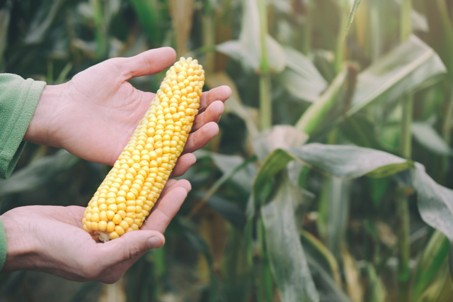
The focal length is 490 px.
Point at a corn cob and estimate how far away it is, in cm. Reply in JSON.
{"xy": [147, 155], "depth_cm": 44.6}
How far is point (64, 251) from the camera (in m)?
0.406
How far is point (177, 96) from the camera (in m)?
0.471
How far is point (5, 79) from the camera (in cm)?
47.8
